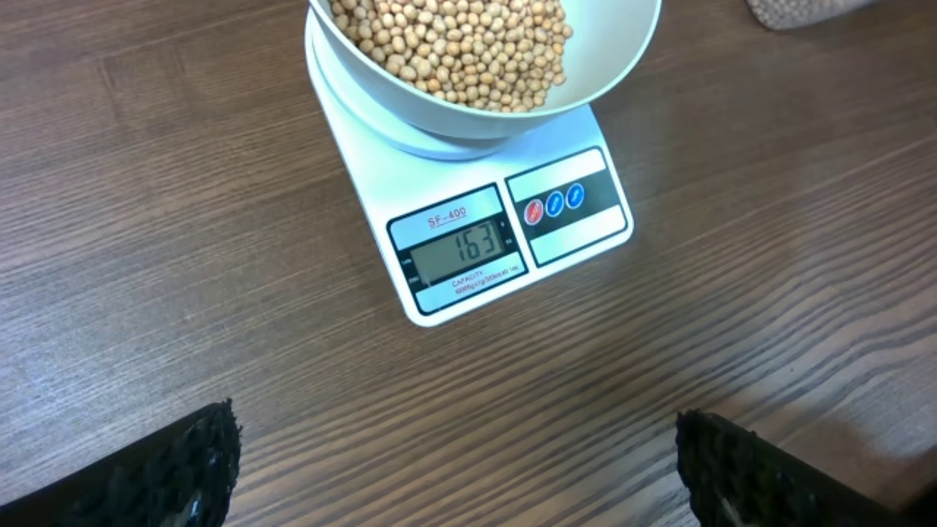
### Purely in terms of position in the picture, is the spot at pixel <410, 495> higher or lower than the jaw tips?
In the picture, the spot at pixel <410, 495> appears lower than the jaw tips.

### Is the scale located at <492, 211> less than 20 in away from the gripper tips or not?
Yes

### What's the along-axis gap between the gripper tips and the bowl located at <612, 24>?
19.9 cm in the pointing direction.

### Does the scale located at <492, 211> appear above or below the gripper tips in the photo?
In the photo, the scale located at <492, 211> is above the gripper tips.

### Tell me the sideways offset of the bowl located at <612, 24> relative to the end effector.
Approximately 7.3 cm to the right.

